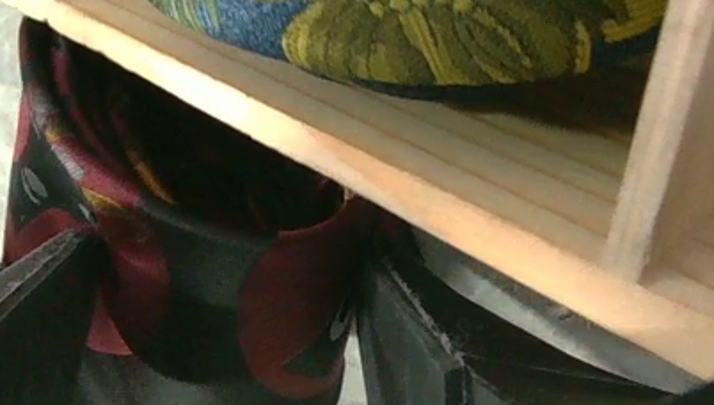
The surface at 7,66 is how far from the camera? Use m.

Maybe 0.288 m.

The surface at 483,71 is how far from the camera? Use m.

Maybe 0.074 m.

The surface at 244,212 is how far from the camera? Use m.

Maybe 0.143 m.

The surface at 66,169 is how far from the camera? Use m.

Maybe 0.130 m.

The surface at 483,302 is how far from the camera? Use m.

Maybe 0.155 m.

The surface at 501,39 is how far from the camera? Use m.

Maybe 0.070 m.

